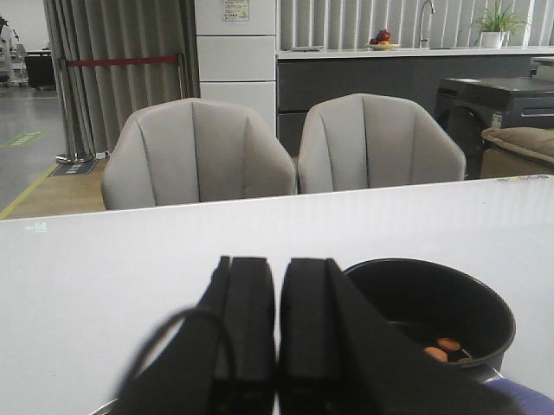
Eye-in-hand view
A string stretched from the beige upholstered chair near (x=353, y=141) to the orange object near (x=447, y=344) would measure 0.787 m.
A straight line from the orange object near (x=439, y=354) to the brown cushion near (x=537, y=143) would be 1.369 m long.
